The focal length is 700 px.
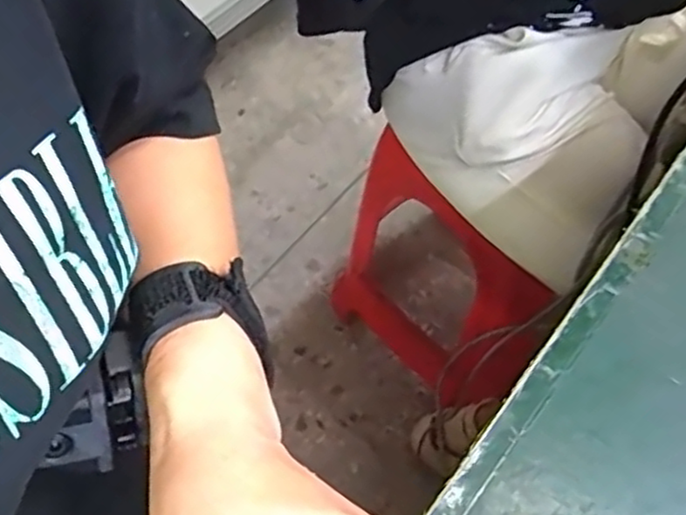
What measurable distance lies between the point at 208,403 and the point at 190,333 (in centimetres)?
3.2

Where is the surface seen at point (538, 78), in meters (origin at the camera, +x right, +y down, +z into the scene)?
(0.175, -0.157, 0.640)

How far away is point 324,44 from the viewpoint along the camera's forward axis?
146.9cm

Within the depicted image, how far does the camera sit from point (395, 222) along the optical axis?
1279 mm

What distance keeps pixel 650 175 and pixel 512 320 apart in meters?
0.351

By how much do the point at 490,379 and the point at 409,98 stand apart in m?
0.403

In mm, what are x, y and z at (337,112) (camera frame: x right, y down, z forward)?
(-11, -285, 1424)

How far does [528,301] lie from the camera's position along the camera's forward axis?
79.6 centimetres

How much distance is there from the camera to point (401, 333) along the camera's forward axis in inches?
40.26

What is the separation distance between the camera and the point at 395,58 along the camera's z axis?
0.663 metres

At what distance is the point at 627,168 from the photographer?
2.029 feet

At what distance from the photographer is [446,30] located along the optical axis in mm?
637

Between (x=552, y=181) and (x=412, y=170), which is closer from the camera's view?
(x=552, y=181)

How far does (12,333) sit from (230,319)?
8.4cm

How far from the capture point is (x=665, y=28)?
0.694m

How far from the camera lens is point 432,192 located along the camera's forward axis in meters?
0.763

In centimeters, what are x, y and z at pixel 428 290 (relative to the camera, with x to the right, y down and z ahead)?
(14.6, 5.8, 117.9)

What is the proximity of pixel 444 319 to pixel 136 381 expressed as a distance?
0.933m

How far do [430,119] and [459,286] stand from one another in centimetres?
55.6
